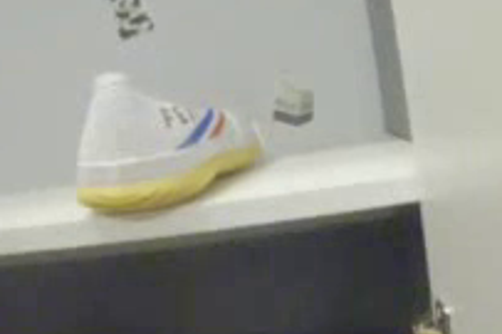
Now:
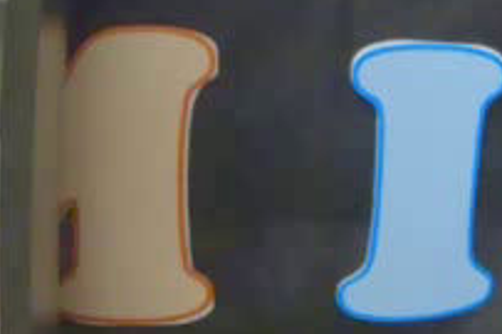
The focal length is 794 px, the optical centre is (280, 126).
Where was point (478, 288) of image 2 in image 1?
out of view
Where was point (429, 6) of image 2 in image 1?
out of view
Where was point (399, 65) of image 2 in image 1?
out of view
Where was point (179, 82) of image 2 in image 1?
out of view
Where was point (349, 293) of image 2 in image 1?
out of view
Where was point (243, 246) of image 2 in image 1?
out of view
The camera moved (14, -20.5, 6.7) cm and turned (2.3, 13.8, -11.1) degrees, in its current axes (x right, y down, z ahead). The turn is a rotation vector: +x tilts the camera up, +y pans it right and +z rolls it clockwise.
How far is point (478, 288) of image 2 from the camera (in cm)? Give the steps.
In image 1: out of view, so can't triangulate
Estimated depth ≈ 82.1 cm
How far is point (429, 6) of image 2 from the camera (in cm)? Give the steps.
In image 1: out of view, so can't triangulate
Estimated depth ≈ 80.6 cm
